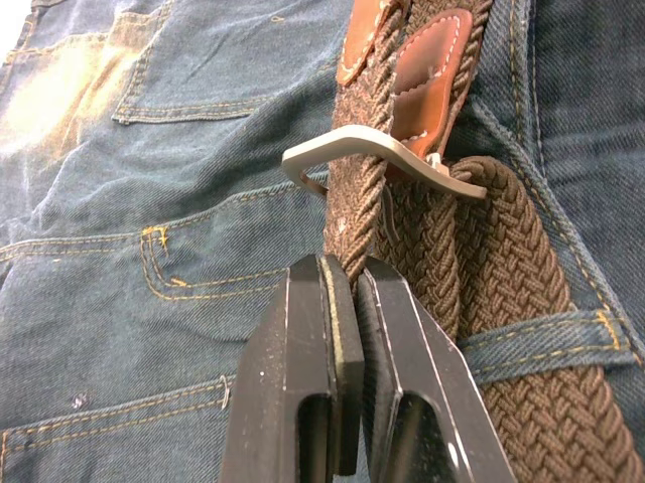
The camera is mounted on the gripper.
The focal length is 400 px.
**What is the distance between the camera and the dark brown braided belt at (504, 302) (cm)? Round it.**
Around 11cm.

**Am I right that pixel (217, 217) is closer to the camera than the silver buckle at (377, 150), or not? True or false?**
false

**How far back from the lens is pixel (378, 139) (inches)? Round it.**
3in or so.

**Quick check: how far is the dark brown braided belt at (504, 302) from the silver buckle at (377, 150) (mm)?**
Straight line: 57mm.

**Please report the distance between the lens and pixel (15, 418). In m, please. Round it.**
Maybe 0.20m.

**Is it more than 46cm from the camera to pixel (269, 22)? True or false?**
false

